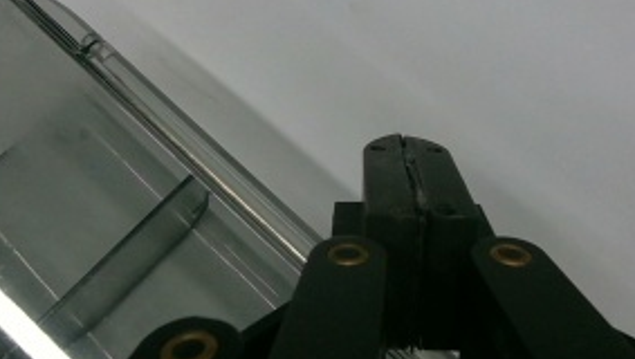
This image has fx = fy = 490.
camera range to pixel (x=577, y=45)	6.0 in
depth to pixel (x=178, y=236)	5.4 in
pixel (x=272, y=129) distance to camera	6.0 in
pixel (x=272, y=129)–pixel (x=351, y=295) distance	3.8 in
